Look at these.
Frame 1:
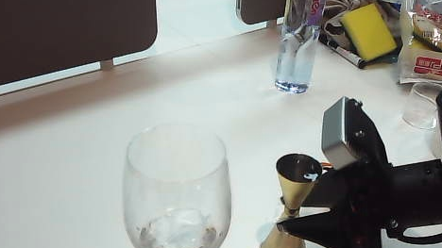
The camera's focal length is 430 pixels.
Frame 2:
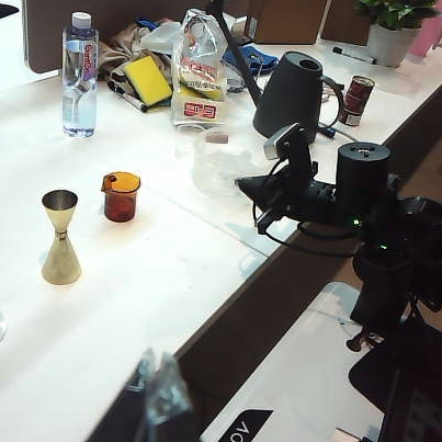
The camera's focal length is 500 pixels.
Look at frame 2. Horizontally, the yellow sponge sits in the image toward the left.
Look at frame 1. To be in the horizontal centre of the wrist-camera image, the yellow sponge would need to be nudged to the left.
